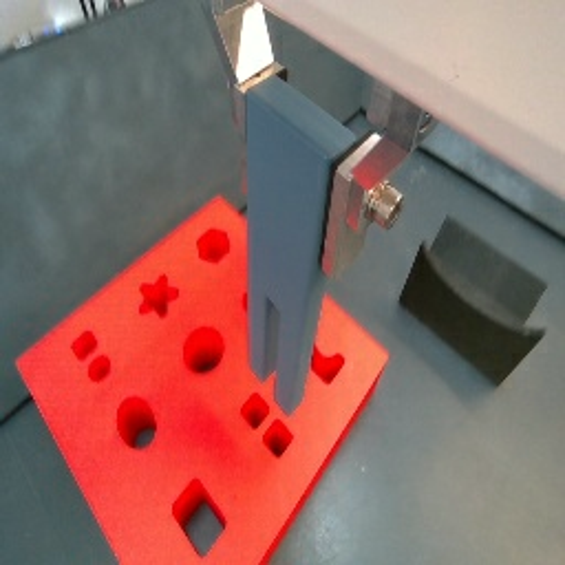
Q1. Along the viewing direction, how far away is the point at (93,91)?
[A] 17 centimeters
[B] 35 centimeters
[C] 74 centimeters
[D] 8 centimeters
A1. B

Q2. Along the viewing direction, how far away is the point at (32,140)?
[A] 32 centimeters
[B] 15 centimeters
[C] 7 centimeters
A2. A

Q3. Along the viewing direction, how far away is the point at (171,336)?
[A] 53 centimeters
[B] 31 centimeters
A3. B

